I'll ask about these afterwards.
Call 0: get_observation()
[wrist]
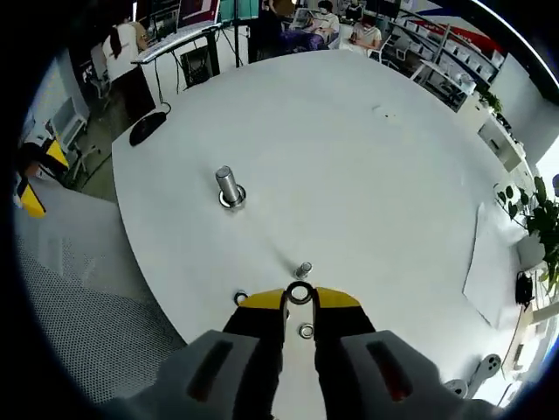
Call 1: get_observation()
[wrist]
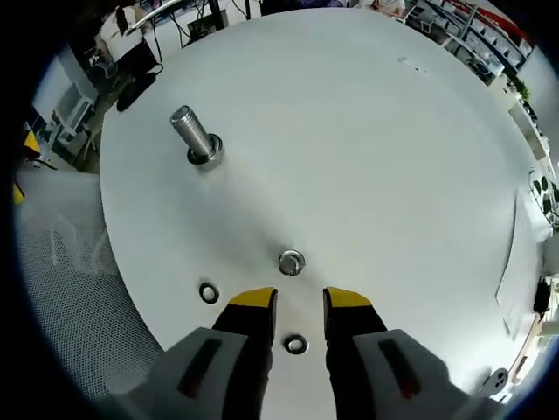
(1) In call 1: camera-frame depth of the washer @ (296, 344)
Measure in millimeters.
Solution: 120
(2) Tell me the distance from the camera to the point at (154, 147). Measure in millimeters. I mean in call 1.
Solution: 179
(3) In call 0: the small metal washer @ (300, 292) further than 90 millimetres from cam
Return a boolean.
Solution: True
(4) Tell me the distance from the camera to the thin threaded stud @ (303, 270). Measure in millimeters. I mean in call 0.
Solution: 159
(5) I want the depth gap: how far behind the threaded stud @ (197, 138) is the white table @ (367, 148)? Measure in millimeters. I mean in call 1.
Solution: 41
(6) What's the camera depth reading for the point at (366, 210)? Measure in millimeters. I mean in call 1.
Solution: 152
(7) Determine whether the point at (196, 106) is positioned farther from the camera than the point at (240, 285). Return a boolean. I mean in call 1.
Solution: True
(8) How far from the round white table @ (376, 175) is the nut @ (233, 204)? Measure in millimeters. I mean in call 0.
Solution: 232
